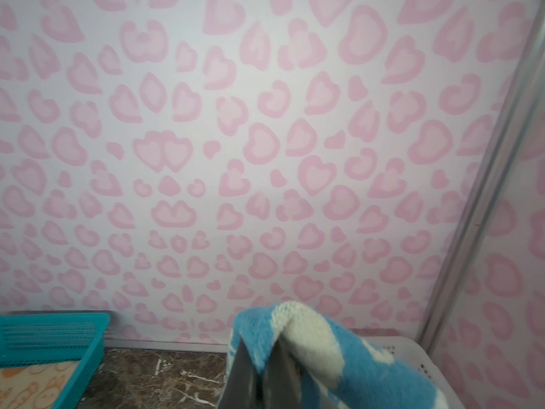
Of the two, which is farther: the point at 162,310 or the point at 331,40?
the point at 162,310

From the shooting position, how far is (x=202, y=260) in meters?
0.532

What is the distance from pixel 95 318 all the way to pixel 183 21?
66.7cm

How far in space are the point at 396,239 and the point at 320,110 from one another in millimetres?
299

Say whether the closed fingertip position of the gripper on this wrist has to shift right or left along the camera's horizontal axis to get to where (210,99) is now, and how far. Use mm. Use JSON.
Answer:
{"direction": "left", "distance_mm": 105}

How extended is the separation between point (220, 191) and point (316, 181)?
19.4 centimetres

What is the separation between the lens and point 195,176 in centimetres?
45.7

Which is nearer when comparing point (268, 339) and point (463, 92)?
point (268, 339)

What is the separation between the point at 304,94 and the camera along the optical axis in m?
0.399

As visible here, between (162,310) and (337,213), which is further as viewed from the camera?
(162,310)

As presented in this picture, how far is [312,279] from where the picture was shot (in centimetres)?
54.9

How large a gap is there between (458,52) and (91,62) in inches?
23.70

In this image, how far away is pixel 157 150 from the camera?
1.435ft

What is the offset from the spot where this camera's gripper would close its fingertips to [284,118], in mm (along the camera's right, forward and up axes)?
(28, 321, 194)

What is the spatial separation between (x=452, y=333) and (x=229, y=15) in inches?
29.30

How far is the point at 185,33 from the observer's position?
14.44 inches

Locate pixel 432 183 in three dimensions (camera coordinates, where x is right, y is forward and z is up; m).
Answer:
(0.300, 0.455, 0.036)

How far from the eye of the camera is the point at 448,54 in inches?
14.76

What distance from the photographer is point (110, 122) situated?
1.369ft

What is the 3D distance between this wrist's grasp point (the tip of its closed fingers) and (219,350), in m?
0.624

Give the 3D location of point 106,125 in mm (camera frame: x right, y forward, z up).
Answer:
(-320, 419, 142)

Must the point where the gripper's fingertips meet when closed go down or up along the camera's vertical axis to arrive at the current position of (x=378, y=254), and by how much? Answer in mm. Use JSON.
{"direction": "down", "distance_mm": 51}

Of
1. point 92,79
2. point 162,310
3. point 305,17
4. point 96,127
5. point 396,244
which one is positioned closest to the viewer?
point 305,17

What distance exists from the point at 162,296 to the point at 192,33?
55.1 centimetres

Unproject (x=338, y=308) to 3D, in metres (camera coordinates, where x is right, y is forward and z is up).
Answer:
(0.161, 0.580, -0.241)

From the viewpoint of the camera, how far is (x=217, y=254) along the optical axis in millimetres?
525

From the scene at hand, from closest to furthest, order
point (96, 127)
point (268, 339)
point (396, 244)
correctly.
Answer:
point (268, 339), point (96, 127), point (396, 244)
